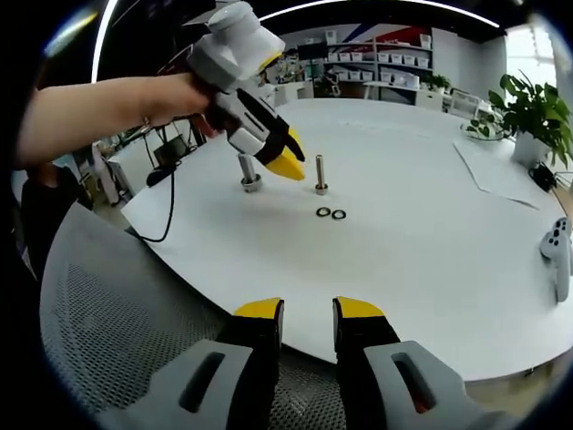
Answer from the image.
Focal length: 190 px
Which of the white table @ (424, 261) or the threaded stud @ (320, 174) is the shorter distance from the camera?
The white table is in front.
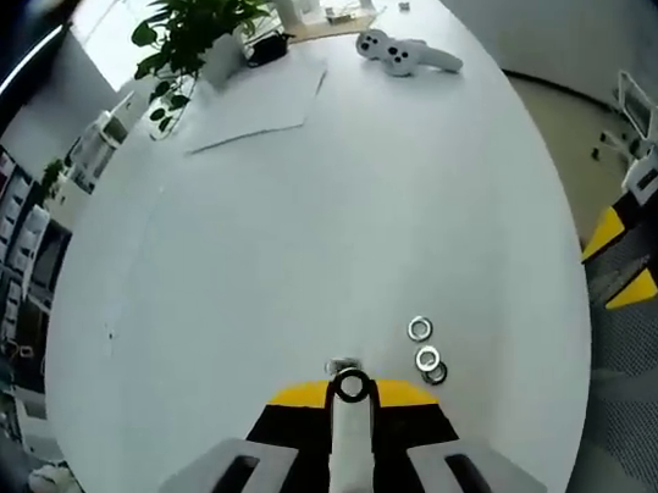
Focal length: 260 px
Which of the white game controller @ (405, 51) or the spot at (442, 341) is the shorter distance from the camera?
The spot at (442, 341) is in front.
